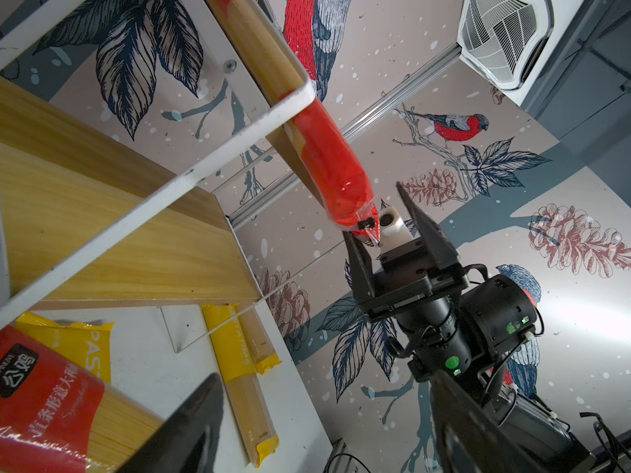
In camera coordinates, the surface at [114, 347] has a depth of 36 cm.
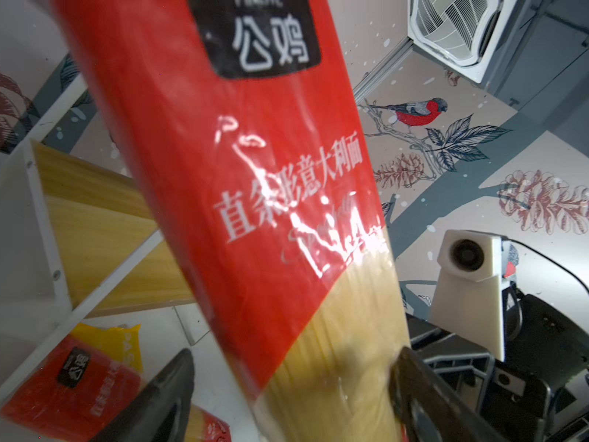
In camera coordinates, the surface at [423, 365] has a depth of 8 cm.
